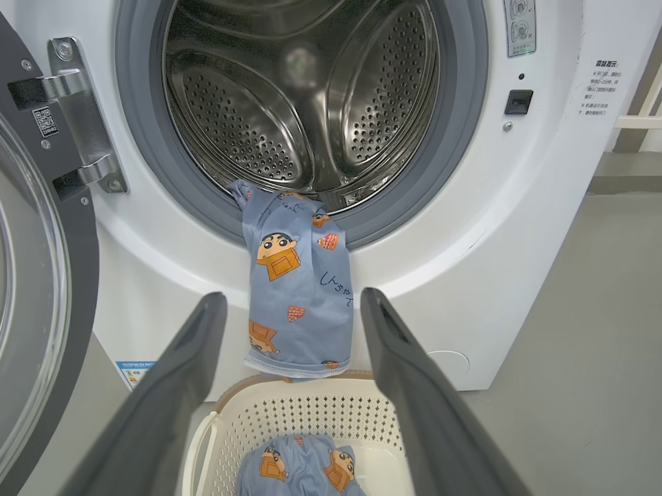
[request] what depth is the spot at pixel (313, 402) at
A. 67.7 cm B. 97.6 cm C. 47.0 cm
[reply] C
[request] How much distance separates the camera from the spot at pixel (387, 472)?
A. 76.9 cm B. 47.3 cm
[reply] B
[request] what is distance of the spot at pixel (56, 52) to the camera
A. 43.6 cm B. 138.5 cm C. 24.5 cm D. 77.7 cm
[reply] C
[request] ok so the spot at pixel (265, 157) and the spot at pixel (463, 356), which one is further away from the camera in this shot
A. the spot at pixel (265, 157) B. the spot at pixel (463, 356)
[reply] A
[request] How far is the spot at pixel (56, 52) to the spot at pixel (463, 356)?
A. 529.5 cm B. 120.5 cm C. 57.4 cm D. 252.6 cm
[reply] C
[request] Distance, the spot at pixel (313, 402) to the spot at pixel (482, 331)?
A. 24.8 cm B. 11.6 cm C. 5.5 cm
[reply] A
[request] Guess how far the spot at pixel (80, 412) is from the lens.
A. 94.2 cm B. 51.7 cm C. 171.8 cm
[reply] B
